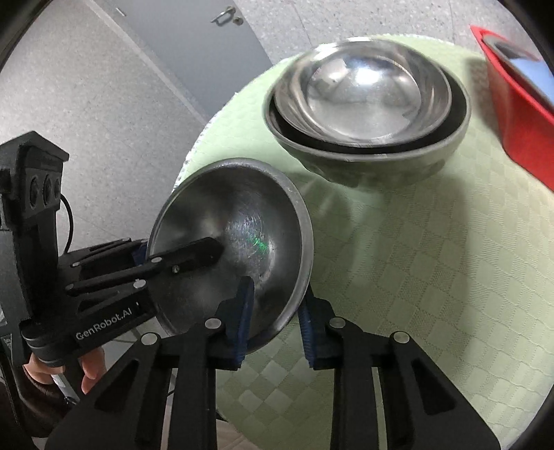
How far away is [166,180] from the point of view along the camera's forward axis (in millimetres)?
1433

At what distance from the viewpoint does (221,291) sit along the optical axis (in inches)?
5.72

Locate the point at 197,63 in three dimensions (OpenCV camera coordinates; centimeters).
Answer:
(-47.4, -100.5, 94.6)

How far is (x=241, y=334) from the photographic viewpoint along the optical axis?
75 millimetres

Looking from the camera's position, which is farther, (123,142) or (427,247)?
(123,142)

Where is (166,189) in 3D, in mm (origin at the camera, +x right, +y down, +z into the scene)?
(-823, -298, 1455)

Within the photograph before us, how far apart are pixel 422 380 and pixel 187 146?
175.9 centimetres

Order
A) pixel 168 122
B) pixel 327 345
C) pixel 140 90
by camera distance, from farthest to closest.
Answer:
pixel 168 122 > pixel 140 90 > pixel 327 345

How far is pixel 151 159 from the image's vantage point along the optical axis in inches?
50.48

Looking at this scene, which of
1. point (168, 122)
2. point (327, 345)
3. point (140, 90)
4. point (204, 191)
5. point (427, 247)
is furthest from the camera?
point (168, 122)

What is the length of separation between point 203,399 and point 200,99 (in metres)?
1.686

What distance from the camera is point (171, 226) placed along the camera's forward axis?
0.155 meters

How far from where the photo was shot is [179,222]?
0.157 m

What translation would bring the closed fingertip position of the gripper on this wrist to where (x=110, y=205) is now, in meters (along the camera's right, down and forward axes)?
(-1.104, -0.193, 0.984)

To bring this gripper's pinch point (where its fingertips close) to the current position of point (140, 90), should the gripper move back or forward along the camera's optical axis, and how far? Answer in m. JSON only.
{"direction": "forward", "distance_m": 0.877}

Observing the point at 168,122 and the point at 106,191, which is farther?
the point at 168,122

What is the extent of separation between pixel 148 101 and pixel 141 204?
74.2 cm

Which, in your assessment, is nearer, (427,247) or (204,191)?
(427,247)

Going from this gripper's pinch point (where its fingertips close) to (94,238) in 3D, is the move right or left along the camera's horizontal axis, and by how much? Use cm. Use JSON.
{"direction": "left", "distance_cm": 122.3}

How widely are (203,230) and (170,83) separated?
1.594 meters

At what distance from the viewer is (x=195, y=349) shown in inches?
2.37

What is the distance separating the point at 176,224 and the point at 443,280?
18.9cm

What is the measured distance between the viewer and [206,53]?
0.852 meters

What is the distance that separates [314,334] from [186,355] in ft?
0.152

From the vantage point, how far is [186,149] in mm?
1487

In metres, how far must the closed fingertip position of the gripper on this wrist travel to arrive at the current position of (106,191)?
1.477

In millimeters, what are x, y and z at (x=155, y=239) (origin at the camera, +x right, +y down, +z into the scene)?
(-93, 8, 149)
